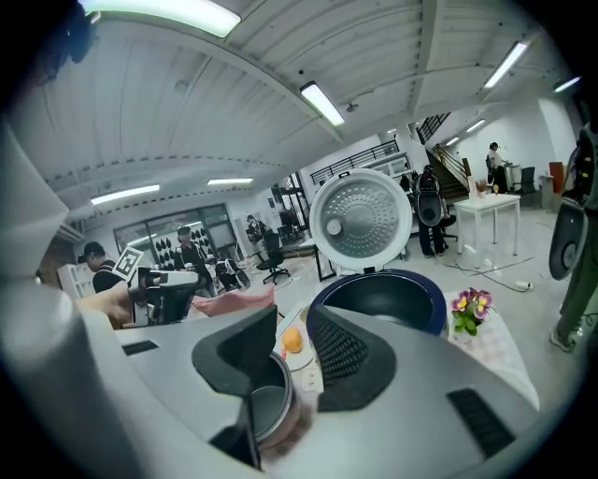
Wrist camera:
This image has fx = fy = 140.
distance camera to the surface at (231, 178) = 116.3 inches
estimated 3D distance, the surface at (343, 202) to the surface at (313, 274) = 100.1 inches
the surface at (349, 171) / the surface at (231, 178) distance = 131.6 inches
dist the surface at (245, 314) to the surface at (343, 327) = 2.4 inches
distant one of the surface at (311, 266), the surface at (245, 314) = the surface at (311, 266)
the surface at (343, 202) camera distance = 14.5 inches
